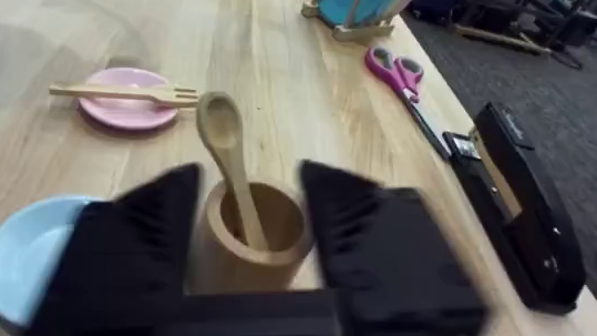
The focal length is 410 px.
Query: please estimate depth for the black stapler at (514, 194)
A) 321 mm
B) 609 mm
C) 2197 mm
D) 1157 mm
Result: A
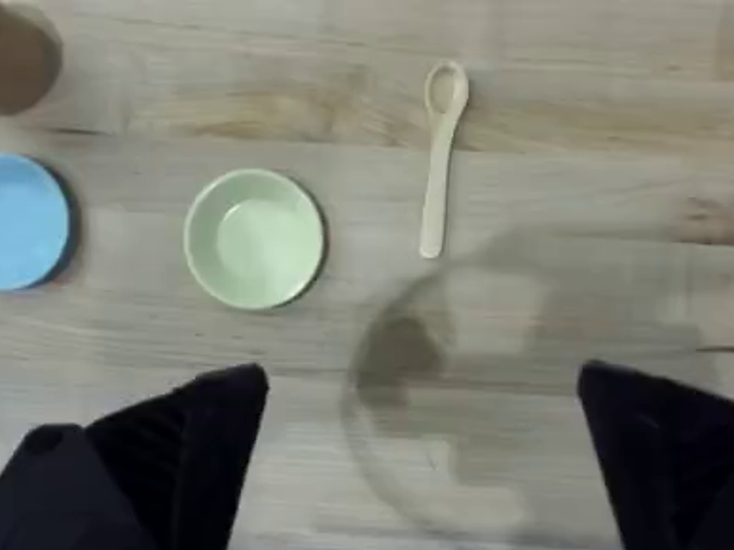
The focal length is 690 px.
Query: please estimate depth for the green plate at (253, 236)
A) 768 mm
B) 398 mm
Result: B
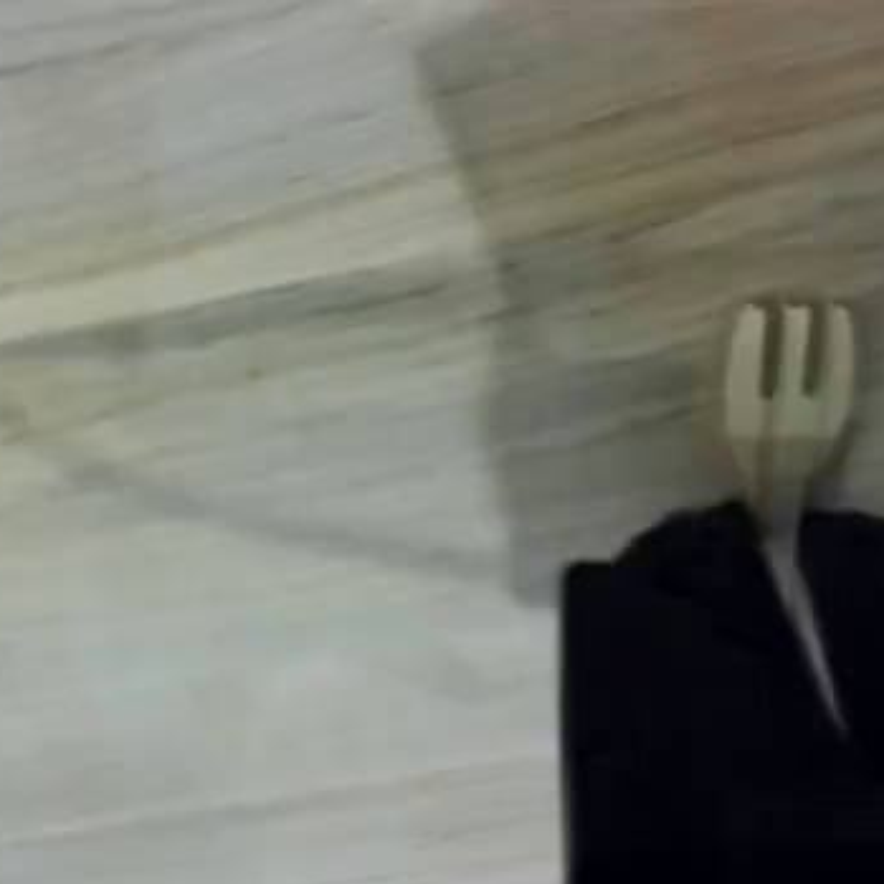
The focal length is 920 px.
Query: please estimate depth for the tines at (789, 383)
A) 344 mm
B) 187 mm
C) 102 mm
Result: B
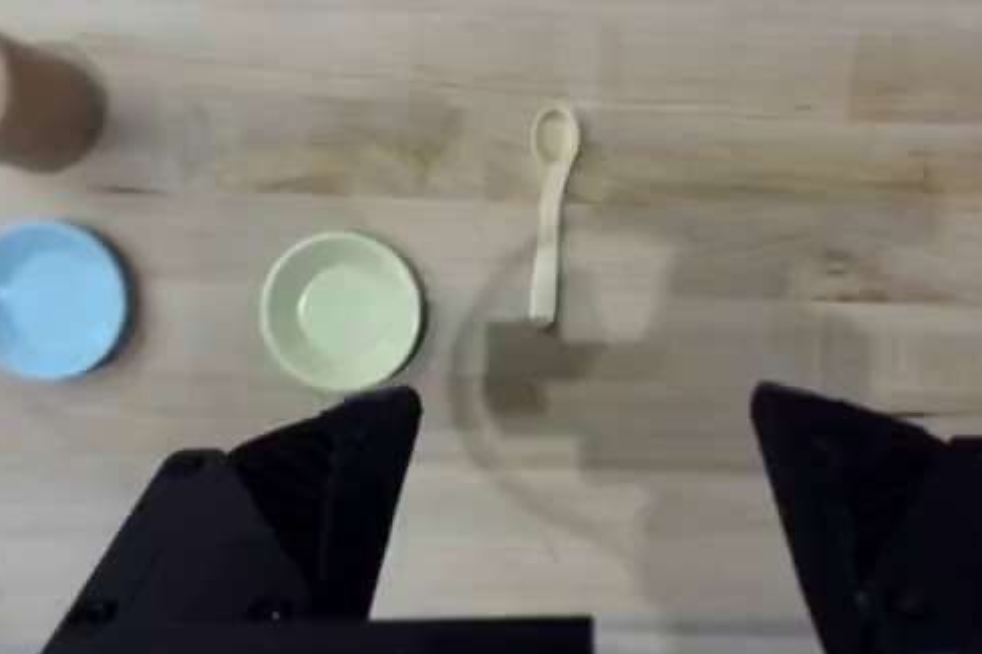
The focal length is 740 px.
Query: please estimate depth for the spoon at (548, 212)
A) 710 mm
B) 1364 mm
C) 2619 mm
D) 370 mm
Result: D
